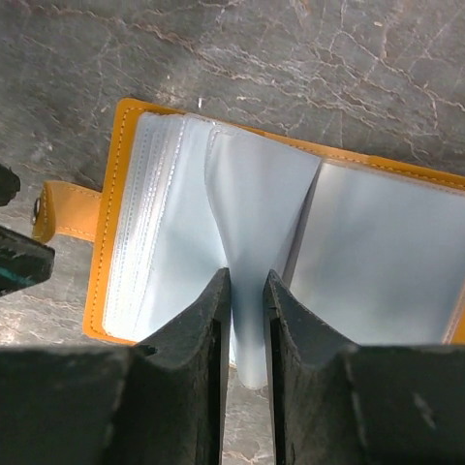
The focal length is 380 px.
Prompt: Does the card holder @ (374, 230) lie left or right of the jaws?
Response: Right

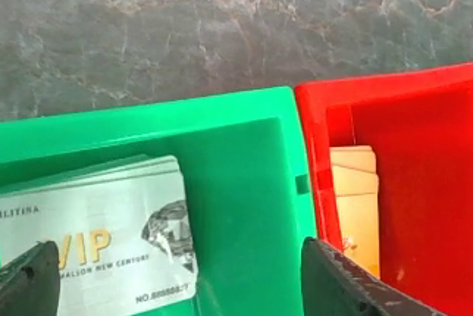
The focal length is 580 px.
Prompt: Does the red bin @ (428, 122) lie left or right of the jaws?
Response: Right

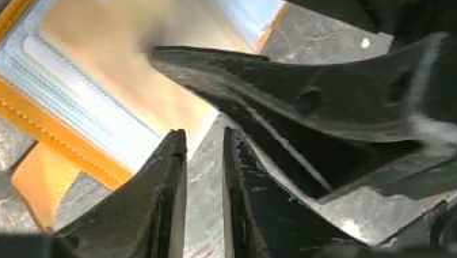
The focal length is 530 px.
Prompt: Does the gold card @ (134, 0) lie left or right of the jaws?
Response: Left

